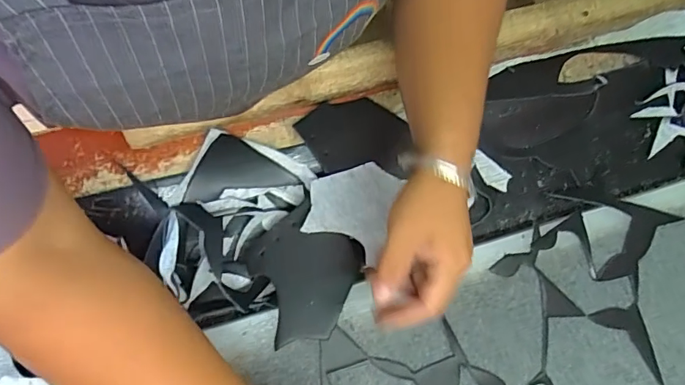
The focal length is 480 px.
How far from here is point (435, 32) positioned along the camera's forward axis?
385 millimetres

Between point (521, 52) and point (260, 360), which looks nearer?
point (260, 360)

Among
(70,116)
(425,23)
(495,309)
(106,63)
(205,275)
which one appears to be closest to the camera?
(106,63)

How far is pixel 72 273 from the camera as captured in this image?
0.30m

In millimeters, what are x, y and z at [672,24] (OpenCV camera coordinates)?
(380, -193, 556)

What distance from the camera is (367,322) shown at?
0.45m

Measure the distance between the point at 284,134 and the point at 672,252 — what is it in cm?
42.3

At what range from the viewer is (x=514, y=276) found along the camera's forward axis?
0.48 meters

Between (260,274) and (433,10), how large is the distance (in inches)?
10.81

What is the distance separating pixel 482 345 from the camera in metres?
0.46

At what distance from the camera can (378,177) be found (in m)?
0.48

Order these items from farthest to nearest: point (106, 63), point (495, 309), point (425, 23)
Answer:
point (495, 309)
point (425, 23)
point (106, 63)

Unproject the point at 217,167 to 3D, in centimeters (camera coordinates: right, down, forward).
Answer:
(-11.7, -2.4, 45.2)

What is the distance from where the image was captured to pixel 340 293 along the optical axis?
0.45 m

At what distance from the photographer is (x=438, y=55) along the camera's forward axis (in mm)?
380

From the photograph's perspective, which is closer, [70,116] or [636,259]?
[70,116]

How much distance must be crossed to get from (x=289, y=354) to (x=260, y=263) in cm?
8.6

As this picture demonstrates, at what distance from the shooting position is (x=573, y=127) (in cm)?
55.3

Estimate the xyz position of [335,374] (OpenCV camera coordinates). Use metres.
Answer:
(-0.006, 0.165, 0.437)

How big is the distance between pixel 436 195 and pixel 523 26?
0.27 meters

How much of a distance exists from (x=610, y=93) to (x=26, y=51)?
0.56 m

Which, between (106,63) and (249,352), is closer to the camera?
(106,63)

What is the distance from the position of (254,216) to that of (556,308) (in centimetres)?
31.3
